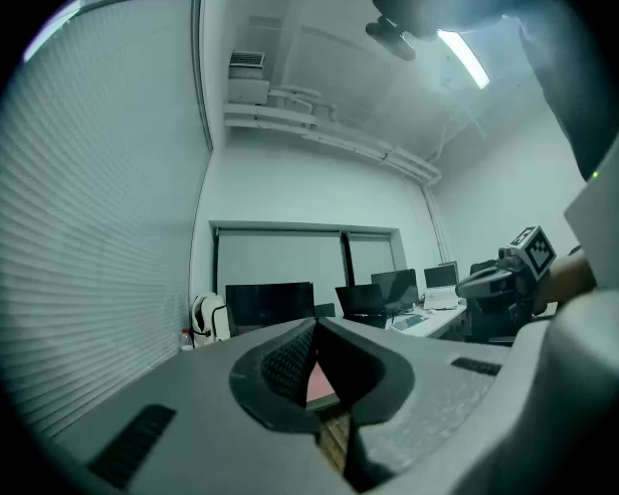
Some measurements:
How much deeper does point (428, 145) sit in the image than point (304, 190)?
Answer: 61 cm farther.
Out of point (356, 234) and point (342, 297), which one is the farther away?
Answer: That would be point (356, 234).
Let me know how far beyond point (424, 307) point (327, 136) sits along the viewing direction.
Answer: My estimate is 20 cm.
